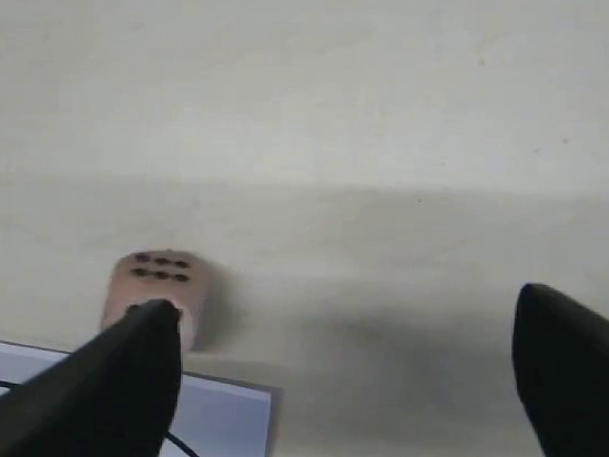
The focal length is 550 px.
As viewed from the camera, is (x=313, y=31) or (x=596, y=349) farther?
(x=313, y=31)

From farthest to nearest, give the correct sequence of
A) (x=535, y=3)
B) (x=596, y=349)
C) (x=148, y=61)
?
(x=148, y=61), (x=535, y=3), (x=596, y=349)

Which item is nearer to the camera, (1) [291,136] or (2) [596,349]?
(2) [596,349]

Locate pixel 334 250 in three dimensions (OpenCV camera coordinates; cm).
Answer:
(1.1, 0.8, 19.6)

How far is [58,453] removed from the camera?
0.246 ft

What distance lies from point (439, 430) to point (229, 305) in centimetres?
8.7

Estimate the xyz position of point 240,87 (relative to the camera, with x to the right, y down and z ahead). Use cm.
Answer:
(-2.4, -5.2, 19.9)

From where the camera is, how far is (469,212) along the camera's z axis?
0.619 feet

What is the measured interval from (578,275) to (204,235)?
5.19 inches

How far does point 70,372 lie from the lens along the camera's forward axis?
0.288 feet

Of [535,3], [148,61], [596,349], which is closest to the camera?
[596,349]

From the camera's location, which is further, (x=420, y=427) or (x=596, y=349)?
(x=420, y=427)

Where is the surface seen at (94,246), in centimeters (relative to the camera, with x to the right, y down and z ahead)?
(-7.9, 0.7, 21.0)

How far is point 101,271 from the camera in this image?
211 mm

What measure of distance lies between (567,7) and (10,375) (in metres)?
0.243

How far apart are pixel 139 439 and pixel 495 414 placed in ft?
0.436

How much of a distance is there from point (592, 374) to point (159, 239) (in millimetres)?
156

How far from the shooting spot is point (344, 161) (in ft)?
0.638

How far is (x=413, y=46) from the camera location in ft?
0.620

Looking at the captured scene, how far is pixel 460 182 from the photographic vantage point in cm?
18.9

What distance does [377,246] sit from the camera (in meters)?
0.194

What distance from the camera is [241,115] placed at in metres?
0.199

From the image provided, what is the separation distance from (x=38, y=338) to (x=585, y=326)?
194mm
